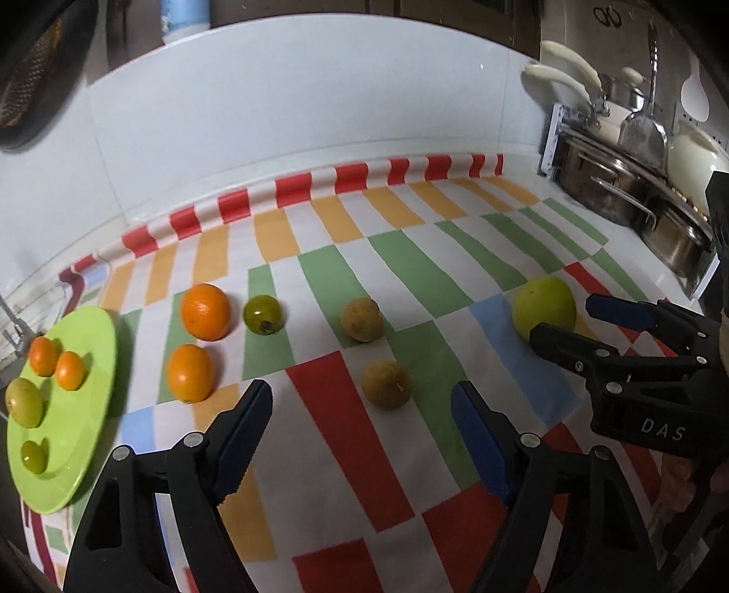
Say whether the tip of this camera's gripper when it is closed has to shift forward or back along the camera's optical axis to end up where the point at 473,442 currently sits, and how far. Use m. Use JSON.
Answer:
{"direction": "back", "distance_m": 0.046}

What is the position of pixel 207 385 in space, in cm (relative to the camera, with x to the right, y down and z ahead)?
(-9.4, 4.6, 14.9)

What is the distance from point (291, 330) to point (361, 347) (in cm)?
5.2

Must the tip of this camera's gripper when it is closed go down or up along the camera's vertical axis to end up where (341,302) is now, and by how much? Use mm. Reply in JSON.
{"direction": "up", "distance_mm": 41}

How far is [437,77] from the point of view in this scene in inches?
10.93

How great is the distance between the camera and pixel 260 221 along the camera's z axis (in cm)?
30.4

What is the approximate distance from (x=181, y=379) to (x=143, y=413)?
5.7 cm

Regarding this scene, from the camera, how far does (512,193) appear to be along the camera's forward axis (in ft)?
1.152

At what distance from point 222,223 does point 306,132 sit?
152mm

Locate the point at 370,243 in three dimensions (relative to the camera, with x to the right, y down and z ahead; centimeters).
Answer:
(0.9, -6.4, 26.3)

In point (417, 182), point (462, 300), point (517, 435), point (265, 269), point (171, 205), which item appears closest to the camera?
point (517, 435)

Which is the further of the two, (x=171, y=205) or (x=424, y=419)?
(x=171, y=205)

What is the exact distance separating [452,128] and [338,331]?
364 millimetres

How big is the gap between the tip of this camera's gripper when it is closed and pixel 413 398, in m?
0.044

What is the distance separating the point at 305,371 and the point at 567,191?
552 mm

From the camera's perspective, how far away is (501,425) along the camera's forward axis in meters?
0.076

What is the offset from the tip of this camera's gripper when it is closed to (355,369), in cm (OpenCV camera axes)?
(-0.4, 0.2, 4.1)

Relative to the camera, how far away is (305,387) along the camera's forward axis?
0.535 ft

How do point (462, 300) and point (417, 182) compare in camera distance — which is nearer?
point (462, 300)

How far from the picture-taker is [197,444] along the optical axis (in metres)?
0.065

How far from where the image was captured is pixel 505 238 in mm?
270

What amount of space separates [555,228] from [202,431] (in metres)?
0.422

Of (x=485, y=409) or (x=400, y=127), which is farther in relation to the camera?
(x=400, y=127)

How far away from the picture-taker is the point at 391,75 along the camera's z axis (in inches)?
10.36

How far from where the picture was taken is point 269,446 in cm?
13.7

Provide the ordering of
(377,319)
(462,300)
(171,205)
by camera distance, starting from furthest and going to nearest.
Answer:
1. (171,205)
2. (462,300)
3. (377,319)

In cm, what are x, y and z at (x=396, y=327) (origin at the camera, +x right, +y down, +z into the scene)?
(2.4, 1.2, 19.3)
